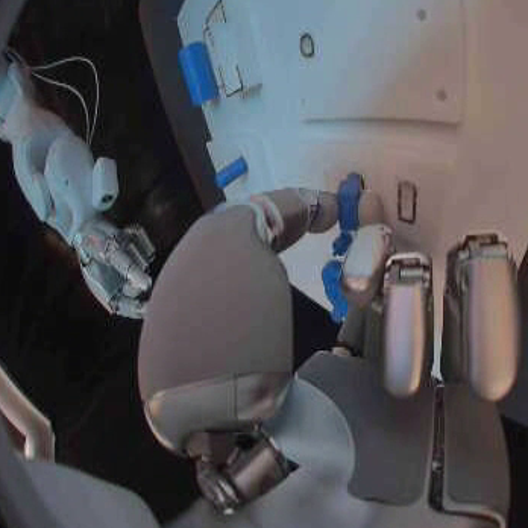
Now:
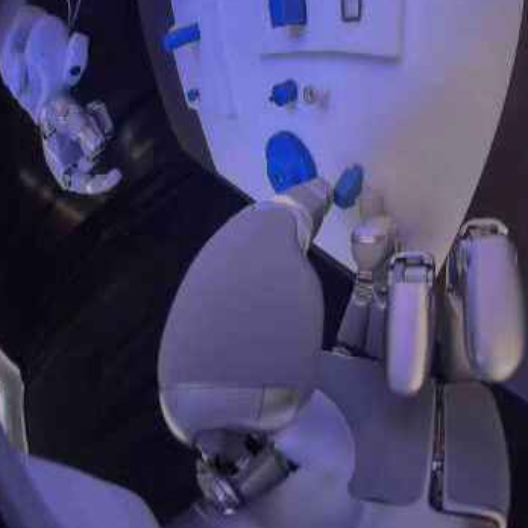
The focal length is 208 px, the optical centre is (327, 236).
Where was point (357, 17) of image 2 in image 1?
[412, 216]
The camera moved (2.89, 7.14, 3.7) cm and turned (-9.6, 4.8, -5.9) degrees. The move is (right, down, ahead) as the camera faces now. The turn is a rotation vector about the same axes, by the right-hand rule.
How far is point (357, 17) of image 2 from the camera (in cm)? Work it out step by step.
Match in image 1: (412, 216)
Lens distortion: too large to triangulate
Depth ≈ 9.0 cm
